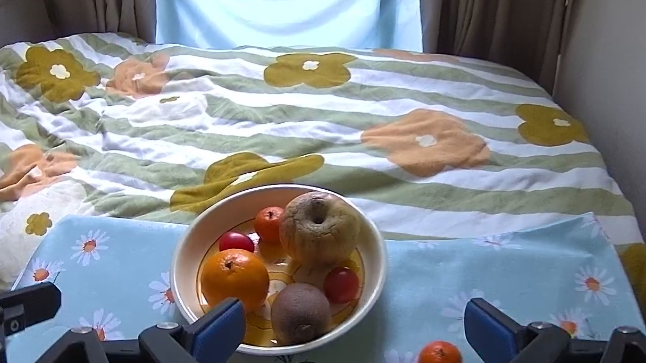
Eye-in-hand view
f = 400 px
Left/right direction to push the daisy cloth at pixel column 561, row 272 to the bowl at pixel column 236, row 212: left.
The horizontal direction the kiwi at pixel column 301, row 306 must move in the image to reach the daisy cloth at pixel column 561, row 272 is right.
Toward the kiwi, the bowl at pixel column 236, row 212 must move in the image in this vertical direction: down.
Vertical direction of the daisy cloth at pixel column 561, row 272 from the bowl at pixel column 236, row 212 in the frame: down
